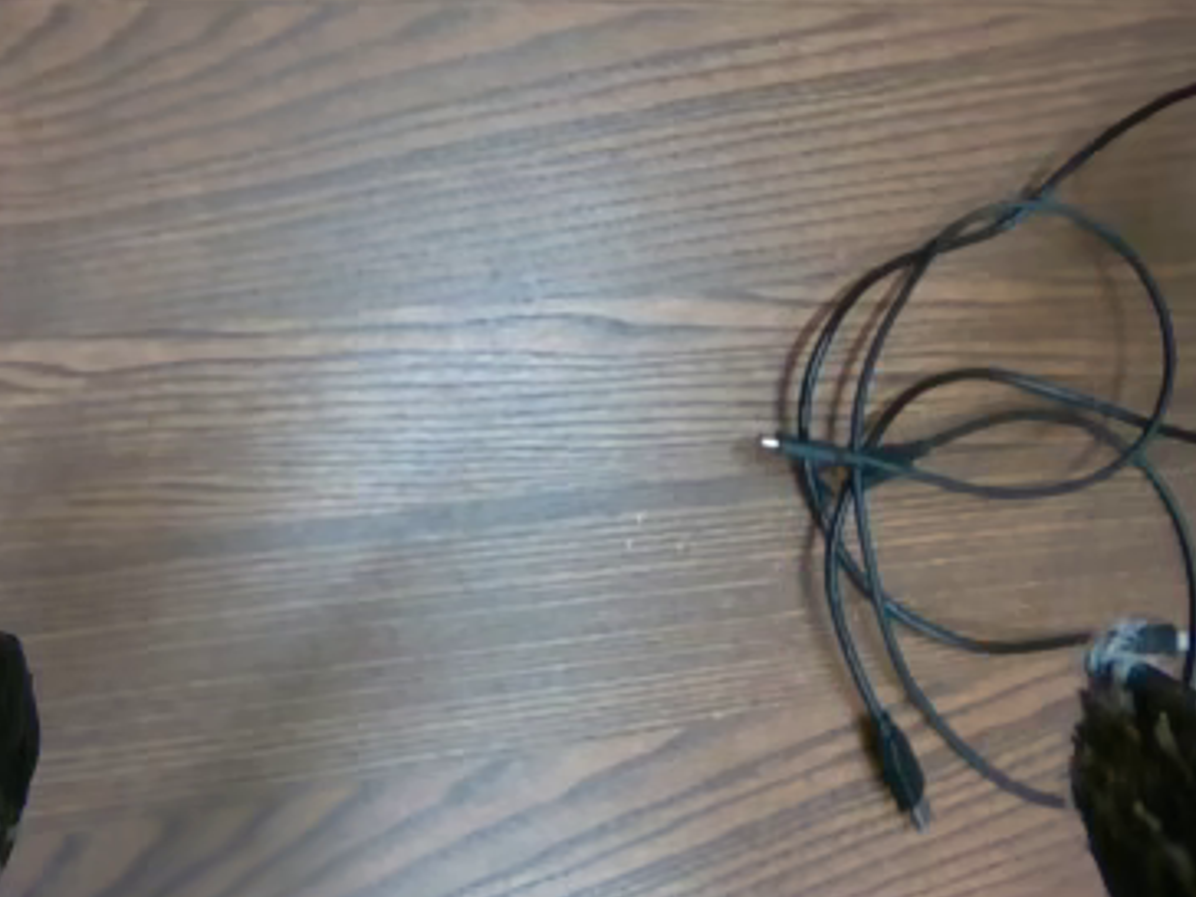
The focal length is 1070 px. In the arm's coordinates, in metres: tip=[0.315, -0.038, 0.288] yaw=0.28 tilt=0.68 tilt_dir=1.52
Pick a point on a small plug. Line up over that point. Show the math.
Small plug: pixel (892, 747)
Spot straight below the gripper: (354, 561)
Error right in the image ~ 0.206 m
Error up in the image ~ -0.071 m
Image right, in the arm's axes = (cos(yaw), sin(yaw)) = (cos(0.28), sin(0.28)) = (0.961, 0.276)
Image up, in the arm's axes = (-sin(yaw), cos(yaw)) = (-0.276, 0.961)
Move = error right * image right + error up * image up = 0.206 * (0.961, 0.276) + (-0.071) * (-0.276, 0.961) = (0.218, -0.011) m
Target = tip + move = (0.315, -0.038) + (0.218, -0.011) = (0.533, -0.049) m
Distance to move = sqrt(0.218**2 + (-0.011)**2) = 0.218 m
Lined up before the move (within 0.02 m)? 0.218 >= 0.02, so no
